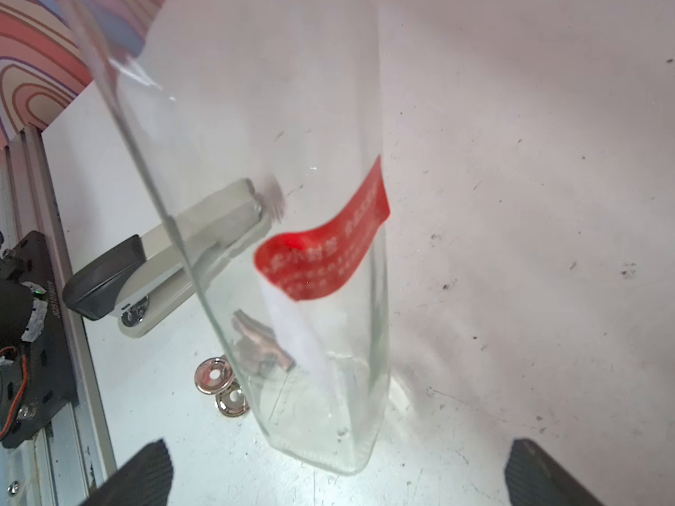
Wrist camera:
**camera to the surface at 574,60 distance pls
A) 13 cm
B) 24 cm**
B

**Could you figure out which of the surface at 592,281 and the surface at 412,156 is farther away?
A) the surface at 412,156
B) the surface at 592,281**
A

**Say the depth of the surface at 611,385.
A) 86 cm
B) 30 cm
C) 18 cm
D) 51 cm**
C

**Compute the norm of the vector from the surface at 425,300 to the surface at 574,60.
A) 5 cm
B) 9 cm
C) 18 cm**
C

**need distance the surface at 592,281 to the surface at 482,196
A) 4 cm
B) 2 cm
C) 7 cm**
C

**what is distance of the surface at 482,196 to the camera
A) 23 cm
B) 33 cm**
A

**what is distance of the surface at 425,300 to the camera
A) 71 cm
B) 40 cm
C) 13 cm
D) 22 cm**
D

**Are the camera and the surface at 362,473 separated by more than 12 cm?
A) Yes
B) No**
A

